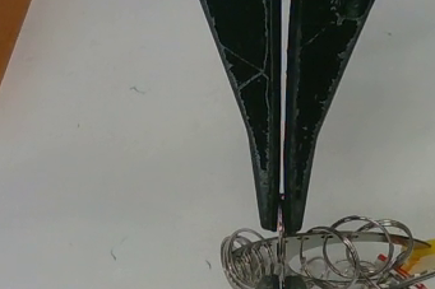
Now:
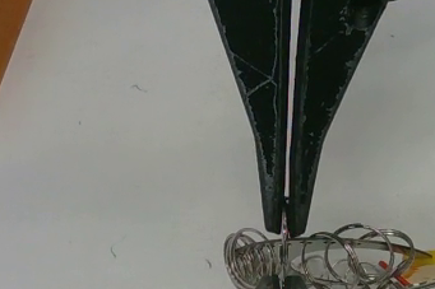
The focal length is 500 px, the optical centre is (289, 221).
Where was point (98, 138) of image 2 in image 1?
[97, 140]
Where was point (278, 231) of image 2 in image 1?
[274, 228]
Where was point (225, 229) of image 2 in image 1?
[222, 231]
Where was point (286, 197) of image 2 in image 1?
[281, 194]
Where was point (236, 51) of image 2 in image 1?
[226, 44]
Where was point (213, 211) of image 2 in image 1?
[212, 212]
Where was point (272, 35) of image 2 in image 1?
[263, 31]
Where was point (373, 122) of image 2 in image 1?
[371, 121]
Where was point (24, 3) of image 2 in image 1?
[22, 6]
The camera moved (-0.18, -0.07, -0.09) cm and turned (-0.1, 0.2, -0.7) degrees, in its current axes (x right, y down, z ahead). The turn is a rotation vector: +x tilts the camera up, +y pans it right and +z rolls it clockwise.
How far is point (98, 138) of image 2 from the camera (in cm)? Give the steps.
In image 1: (97, 140)
Lens distortion: small
Corrected for the turn = (97, 140) rotated by (0.1, -0.2, 0.7) degrees = (96, 137)
Disparity in x = 96 - 98 = -2 px, too small to triangulate
Estimated depth ~ 39.1 cm
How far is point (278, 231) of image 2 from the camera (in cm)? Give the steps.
In image 1: (274, 228)
Lens distortion: small
Corrected for the turn = (274, 228) rotated by (0.1, -0.2, 0.7) degrees = (272, 227)
Disparity in x = 272 - 278 = -6 px, too small to triangulate
Estimated depth ~ 16.0 cm
